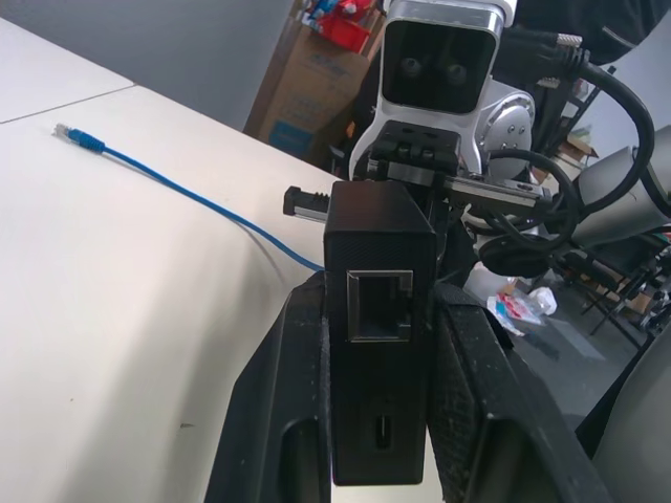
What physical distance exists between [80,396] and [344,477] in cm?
15.0

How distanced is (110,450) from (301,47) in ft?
3.463

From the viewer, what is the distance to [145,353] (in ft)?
0.710

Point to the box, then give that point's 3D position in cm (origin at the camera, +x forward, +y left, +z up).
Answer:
(380, 347), at (7.9, -0.8, -1.8)

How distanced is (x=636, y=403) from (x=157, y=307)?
1.122 ft

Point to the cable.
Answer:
(178, 190)

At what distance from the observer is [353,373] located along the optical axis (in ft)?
0.265

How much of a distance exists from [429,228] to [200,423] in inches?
6.75

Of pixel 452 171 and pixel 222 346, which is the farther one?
pixel 222 346

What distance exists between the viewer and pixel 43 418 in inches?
6.63

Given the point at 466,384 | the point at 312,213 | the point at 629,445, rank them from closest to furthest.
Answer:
1. the point at 466,384
2. the point at 312,213
3. the point at 629,445

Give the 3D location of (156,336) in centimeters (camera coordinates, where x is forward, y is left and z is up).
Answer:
(22.9, 10.0, -4.6)

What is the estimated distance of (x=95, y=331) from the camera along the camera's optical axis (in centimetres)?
21.3

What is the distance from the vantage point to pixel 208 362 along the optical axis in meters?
0.232

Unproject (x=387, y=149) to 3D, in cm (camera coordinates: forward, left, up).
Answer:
(16.3, -2.0, 4.1)

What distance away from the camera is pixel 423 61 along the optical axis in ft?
0.516

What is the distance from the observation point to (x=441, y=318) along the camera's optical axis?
7.7 centimetres

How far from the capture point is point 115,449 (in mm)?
172

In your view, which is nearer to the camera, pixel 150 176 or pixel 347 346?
pixel 347 346
